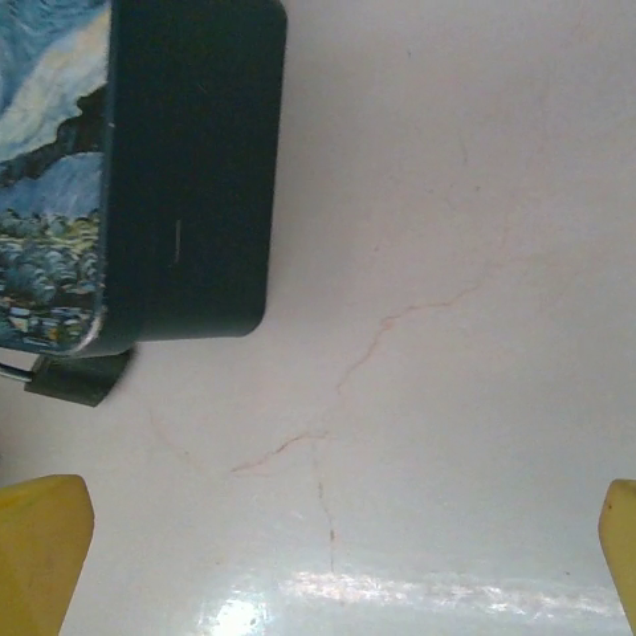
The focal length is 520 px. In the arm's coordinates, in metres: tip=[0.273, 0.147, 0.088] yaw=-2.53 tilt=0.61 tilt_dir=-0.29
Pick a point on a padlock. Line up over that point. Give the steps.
Padlock: at (77, 378)
Where the gripper would land: (440, 427)
Gap right in the image ≈ -0.139 m
Gap up in the image ≈ 0.009 m
Image right, in the arm's axes = (cos(yaw), sin(yaw)) = (cos(-2.53), sin(-2.53)) = (-0.819, -0.574)
Image up, in the arm's axes = (-sin(yaw), cos(yaw)) = (0.574, -0.819)
Move = gap right · image right + gap up · image up = -0.139 · (-0.819, -0.574) + 0.009 · (0.574, -0.819) = (0.119, 0.072) m
Goal = tip + move = (0.273, 0.147) + (0.119, 0.072) = (0.392, 0.219) m
Distance to move = √(0.119² + 0.072²) = 0.139 m
Lined up to begin with (within 0.02 m)? 0.139 ≥ 0.02, so no
